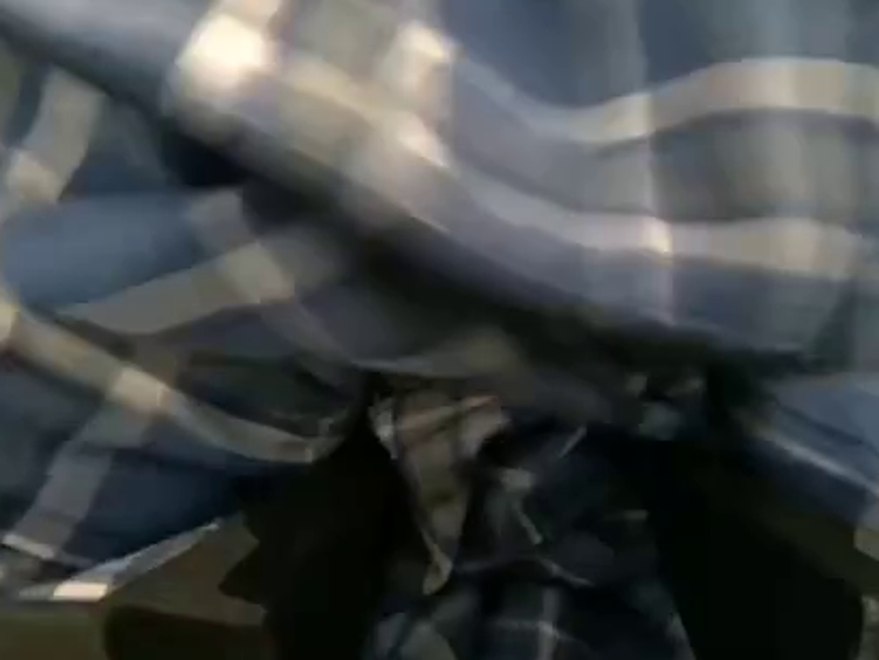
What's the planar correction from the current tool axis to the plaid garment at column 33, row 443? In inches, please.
About 2.3 inches to the left and 0.7 inches up.
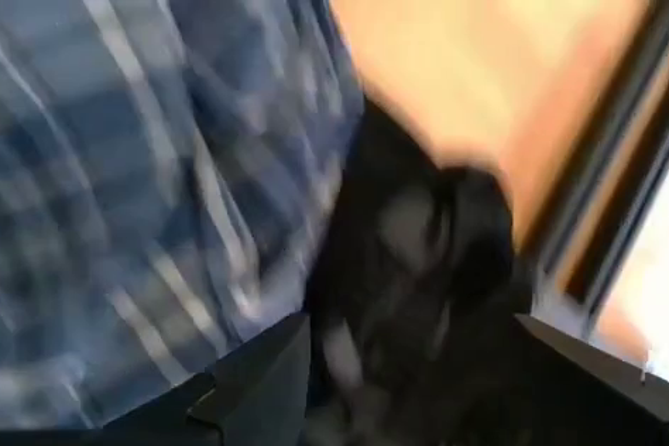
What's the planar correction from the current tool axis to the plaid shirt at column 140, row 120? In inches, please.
About 3.0 inches to the left and 1.8 inches up.
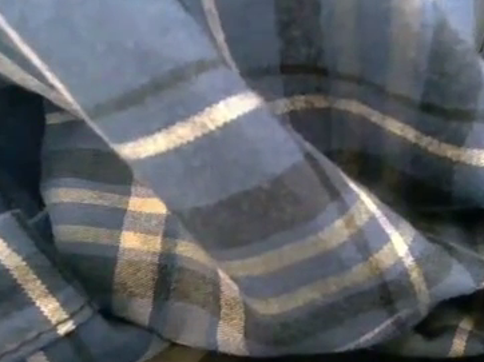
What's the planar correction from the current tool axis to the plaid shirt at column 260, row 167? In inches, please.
About 0.6 inches to the left and 1.7 inches up.
